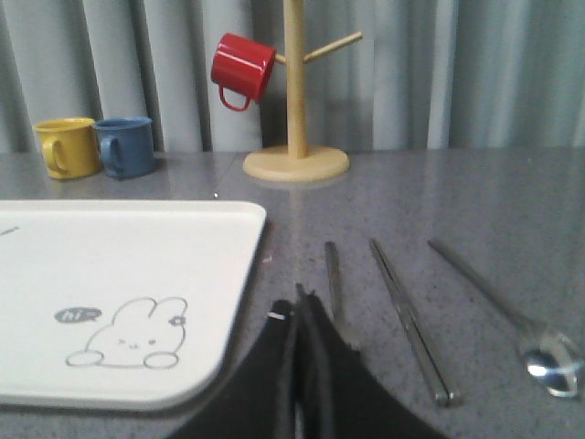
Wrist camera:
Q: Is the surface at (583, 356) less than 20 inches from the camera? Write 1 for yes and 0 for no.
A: 1
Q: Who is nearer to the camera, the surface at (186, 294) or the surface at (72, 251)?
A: the surface at (186, 294)
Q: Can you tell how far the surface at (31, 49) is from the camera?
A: 26.9 inches
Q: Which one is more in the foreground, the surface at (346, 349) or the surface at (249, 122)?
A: the surface at (346, 349)
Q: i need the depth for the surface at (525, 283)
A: 13.2 inches
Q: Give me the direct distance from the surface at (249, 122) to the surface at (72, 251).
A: 14.7 inches
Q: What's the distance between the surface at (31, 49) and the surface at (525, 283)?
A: 28.5 inches
